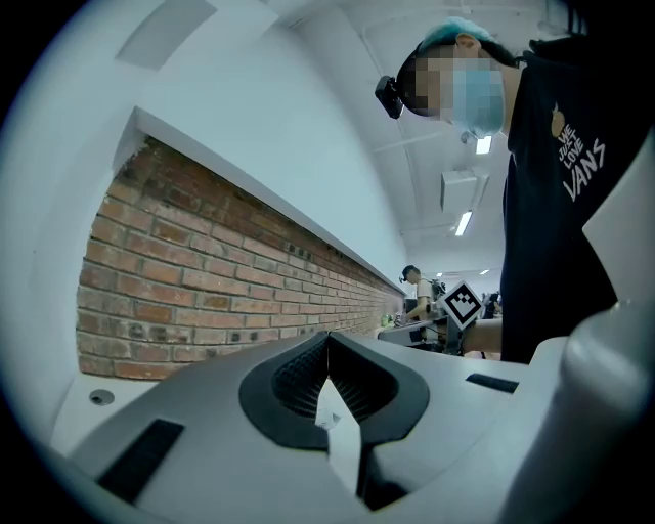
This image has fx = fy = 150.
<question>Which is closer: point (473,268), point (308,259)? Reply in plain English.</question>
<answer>Of point (473,268) and point (308,259), the one in front from the camera's view is point (308,259).</answer>
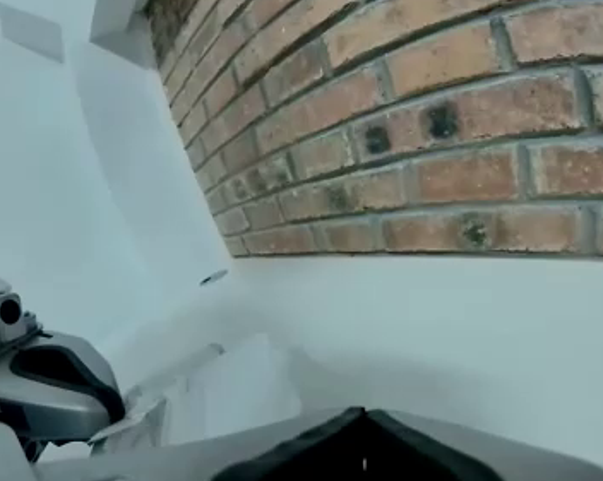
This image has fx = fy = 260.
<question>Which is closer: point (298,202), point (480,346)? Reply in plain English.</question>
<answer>Of point (298,202) and point (480,346), the one in front from the camera's view is point (480,346).</answer>
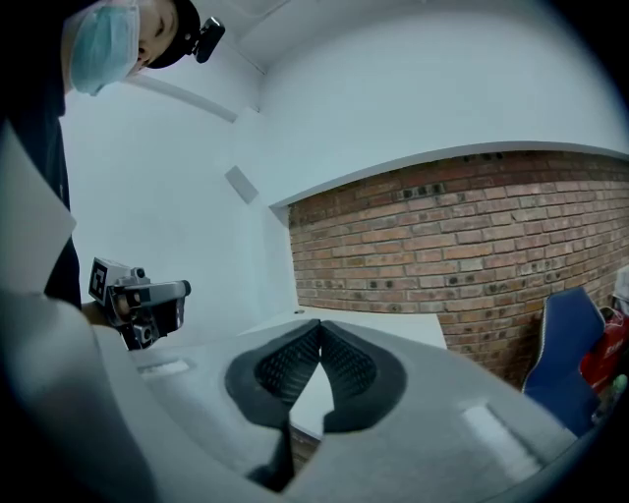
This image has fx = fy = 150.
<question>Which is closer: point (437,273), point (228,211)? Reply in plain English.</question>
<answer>Of point (437,273) and point (228,211), the one in front from the camera's view is point (437,273).</answer>
